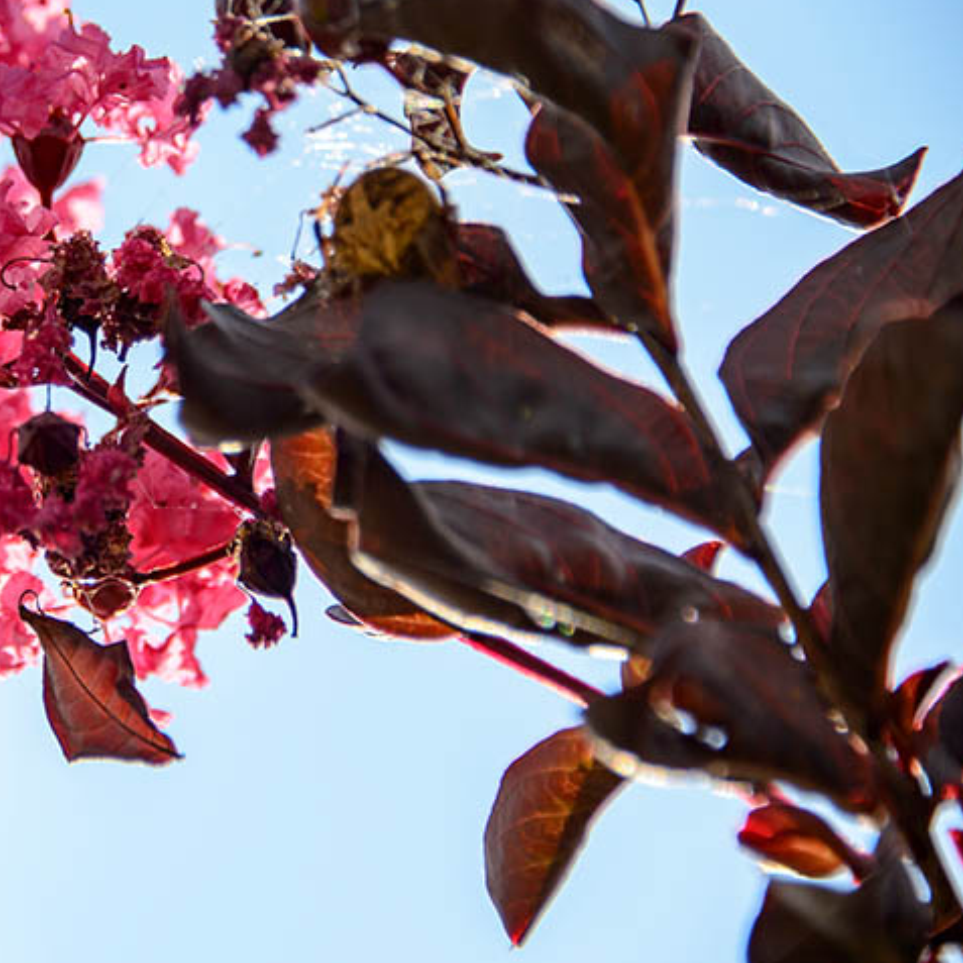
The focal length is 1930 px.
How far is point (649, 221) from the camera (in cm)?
18.1
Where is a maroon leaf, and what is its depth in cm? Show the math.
Position in the image: (521, 560)
Endpoints: (336, 503), (772, 624)
Size in the image = √((772 - 336)² + (624 - 503)²) = 452 px
Real size ≈ 4.2 cm
Depth = focal length × real size / size in the image = 1930 × 4.2 / 452 = 17.9 cm
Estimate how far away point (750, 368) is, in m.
0.194
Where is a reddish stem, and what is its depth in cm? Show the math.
Position in the image: (162, 439)
Endpoints: (67, 366), (261, 513)
Size in the image = √((261 - 67)² + (513 - 366)²) = 243 px
Real size ≈ 3.2 cm
Depth = focal length × real size / size in the image = 1930 × 3.2 / 243 = 25.4 cm
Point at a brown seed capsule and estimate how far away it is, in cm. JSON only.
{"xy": [342, 9], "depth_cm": 18.4}
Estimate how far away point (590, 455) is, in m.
0.173
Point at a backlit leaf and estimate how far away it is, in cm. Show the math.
Position in the image: (780, 140)
Endpoints: (665, 27), (885, 219)
Size in the image = √((885 - 665)² + (219 - 27)²) = 292 px
Real size ≈ 3.5 cm
Depth = focal length × real size / size in the image = 1930 × 3.5 / 292 = 23.1 cm
